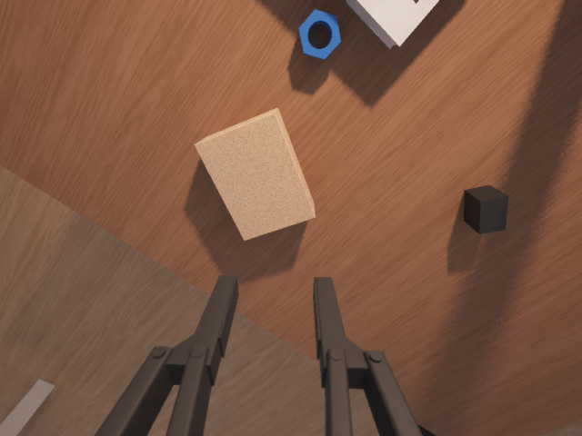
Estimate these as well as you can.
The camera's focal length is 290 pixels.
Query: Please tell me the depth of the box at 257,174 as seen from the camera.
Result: ~32.9 cm
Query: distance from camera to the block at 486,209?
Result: ~35.1 cm
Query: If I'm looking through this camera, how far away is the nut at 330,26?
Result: ~28.8 cm
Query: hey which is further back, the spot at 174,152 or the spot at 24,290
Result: The spot at 24,290
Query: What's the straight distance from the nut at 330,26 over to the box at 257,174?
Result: ~16.6 cm
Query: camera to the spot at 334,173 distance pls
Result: ~37.5 cm
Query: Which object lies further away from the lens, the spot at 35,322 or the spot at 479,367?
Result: The spot at 35,322
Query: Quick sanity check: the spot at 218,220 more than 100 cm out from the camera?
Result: No
